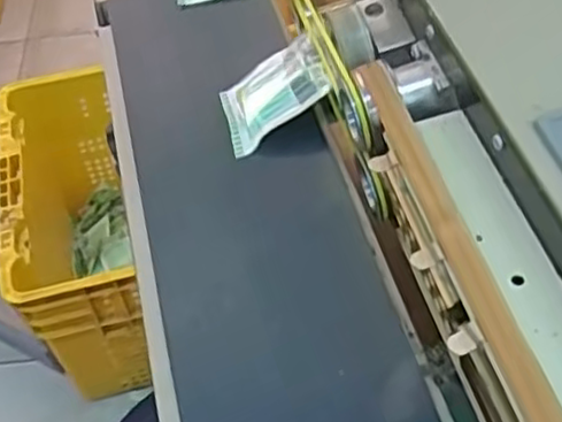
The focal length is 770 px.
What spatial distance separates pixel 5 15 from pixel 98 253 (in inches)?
35.23

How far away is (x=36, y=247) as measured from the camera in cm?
138.3

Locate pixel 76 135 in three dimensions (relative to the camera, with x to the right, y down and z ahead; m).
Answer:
(-0.332, -0.123, 1.234)

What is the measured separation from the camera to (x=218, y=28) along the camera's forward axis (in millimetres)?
676

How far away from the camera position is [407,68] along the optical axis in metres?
0.449

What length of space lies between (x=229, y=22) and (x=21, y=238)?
469 mm

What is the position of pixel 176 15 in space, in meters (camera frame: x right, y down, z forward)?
(-0.092, -0.173, 0.672)

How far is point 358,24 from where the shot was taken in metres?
0.476

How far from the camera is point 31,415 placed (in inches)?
47.20

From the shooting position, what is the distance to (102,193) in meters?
1.298

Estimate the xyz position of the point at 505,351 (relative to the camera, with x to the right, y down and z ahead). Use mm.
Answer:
(95, 59, 331)

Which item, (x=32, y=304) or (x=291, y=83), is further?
(x=32, y=304)

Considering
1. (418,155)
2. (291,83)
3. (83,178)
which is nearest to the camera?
(418,155)

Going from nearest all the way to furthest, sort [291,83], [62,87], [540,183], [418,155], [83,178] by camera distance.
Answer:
1. [540,183]
2. [418,155]
3. [291,83]
4. [62,87]
5. [83,178]

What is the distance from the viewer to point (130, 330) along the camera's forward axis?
3.311 ft

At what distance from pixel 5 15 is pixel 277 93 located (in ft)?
4.861

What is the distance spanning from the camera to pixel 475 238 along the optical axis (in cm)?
36.5

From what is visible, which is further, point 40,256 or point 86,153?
point 40,256

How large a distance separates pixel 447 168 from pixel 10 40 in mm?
1627

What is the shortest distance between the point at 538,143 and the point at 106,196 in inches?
40.49

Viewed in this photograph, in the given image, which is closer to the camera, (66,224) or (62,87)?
(62,87)

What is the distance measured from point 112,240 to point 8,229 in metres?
0.252

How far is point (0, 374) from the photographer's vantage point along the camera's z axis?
1.210m
